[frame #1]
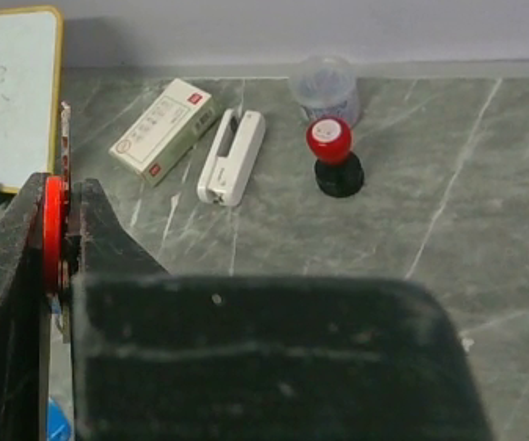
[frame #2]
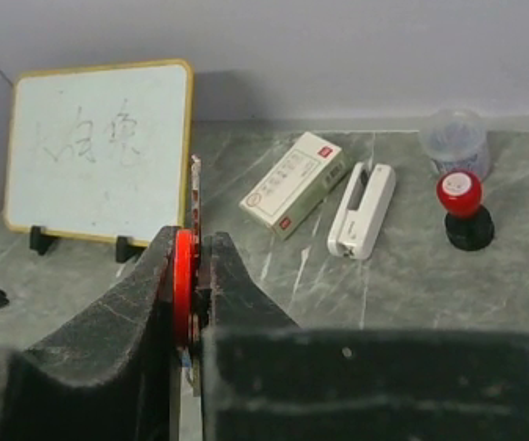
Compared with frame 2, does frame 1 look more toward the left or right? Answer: Right
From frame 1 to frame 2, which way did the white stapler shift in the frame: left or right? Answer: Right
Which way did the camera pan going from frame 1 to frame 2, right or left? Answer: Left
